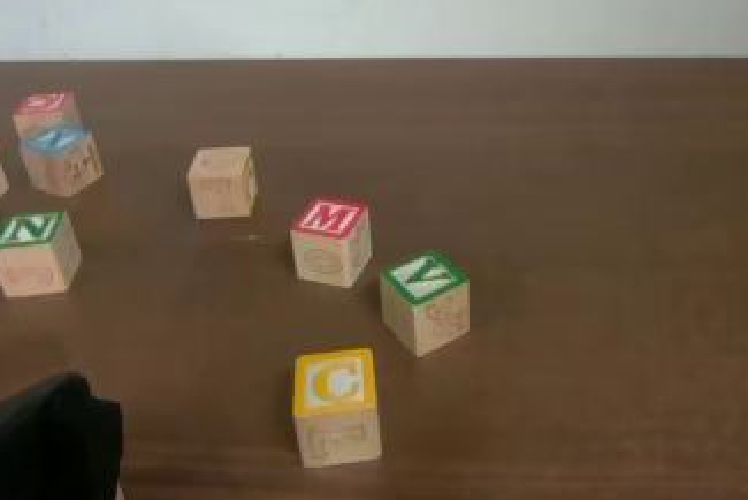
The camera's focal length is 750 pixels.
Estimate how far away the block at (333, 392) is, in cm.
27.5
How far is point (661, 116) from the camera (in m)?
0.54
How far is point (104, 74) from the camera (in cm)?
61.0
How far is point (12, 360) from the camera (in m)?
0.34
